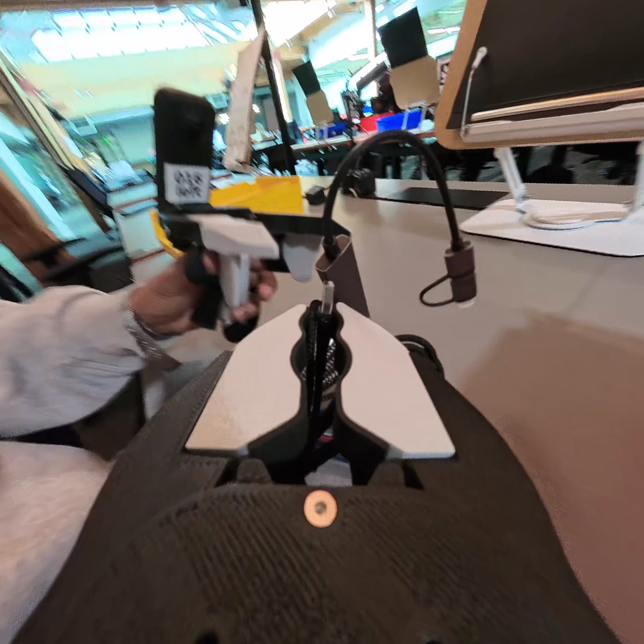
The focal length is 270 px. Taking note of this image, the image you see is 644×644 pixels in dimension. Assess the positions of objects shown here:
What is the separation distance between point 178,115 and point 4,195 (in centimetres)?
178.9

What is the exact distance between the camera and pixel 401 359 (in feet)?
0.306

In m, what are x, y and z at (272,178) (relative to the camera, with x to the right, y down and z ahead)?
(-0.119, -0.345, 0.652)

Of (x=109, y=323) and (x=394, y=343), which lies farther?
(x=109, y=323)

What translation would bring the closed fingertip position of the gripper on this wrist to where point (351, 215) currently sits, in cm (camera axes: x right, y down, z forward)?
(6.9, -24.1, 48.6)

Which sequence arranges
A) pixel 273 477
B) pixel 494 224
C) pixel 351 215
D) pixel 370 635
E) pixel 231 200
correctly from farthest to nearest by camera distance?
1. pixel 231 200
2. pixel 351 215
3. pixel 494 224
4. pixel 273 477
5. pixel 370 635

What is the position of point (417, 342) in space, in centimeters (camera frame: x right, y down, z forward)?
(9.0, 2.0, 25.4)

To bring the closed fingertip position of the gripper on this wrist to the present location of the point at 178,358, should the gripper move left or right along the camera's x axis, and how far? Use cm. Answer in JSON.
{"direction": "left", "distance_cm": 17.1}

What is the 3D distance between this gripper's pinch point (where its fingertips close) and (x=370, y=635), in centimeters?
12.0

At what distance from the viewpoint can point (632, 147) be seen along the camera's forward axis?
148.7cm

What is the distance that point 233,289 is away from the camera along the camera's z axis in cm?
17.9

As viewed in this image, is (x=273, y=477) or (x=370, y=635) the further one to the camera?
(x=273, y=477)

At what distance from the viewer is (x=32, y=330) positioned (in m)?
0.241

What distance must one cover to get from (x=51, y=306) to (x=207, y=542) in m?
0.312

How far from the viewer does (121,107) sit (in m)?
4.865

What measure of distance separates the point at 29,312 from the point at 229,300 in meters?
0.214

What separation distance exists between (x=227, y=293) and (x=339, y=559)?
171 millimetres

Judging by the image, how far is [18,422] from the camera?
25.0 cm

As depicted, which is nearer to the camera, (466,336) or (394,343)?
(394,343)

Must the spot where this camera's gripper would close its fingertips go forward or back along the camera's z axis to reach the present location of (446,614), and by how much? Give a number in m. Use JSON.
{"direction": "back", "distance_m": 0.106}

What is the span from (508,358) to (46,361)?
40.8 cm

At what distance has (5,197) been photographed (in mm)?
1265

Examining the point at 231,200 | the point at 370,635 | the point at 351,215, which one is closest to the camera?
the point at 370,635

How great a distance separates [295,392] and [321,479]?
0.135m

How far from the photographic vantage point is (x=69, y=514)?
18.9cm

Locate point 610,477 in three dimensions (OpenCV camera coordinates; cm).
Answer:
(16.3, 8.8, 15.3)

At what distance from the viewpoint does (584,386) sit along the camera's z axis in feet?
0.648
